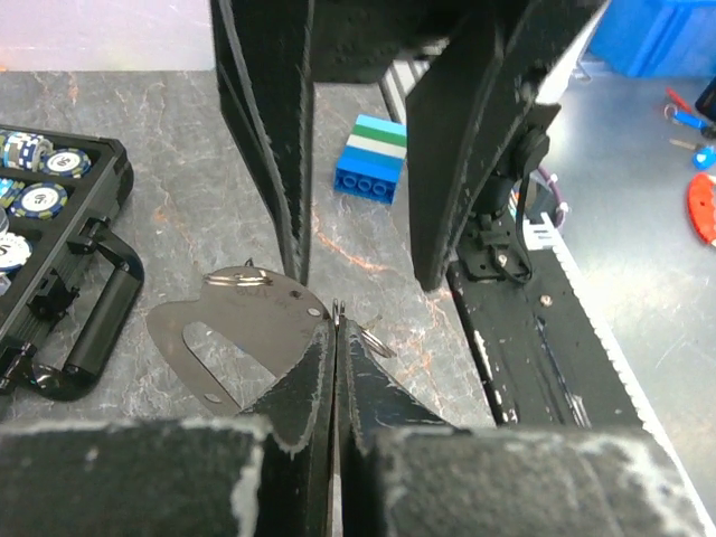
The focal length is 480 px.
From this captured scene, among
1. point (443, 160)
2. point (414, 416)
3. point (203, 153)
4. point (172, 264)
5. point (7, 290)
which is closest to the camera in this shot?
point (414, 416)

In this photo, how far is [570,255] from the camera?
0.497 m

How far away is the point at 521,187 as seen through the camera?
0.492 meters

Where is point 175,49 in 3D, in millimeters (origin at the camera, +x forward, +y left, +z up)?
(637, 245, 292)

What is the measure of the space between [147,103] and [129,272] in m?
0.271

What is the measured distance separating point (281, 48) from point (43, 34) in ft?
2.168

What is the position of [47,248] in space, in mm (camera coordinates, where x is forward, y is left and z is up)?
(356, 234, 15)

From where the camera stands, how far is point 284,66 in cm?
11.3

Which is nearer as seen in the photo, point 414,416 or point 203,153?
point 414,416

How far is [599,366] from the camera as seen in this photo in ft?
1.375

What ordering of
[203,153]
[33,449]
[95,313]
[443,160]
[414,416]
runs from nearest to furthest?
[33,449] < [414,416] < [443,160] < [95,313] < [203,153]

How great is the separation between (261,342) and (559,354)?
33.7 centimetres

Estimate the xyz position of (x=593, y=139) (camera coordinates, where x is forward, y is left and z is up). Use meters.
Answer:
(0.626, -0.301, 0.165)

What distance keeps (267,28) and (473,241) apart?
0.398 m

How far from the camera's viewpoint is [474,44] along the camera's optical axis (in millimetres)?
131

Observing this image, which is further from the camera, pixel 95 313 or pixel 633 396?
pixel 633 396

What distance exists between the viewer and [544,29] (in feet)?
0.390

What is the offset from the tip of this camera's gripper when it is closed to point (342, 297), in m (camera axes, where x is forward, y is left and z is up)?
(0.284, 0.007, -0.007)

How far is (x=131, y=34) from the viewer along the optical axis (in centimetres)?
61.1

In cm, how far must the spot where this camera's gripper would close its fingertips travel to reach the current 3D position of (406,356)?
26.6

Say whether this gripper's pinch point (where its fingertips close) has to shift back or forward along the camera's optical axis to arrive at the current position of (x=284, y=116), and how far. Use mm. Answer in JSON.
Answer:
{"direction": "back", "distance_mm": 28}

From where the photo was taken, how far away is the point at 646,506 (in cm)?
3.1

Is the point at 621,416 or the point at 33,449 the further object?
the point at 621,416

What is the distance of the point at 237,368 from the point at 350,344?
0.919 feet

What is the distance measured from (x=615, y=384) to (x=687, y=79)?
58.1 centimetres

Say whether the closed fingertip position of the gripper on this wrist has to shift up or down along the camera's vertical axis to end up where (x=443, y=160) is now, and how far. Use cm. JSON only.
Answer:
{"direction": "up", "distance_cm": 5.3}

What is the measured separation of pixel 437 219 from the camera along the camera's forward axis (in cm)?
15.7
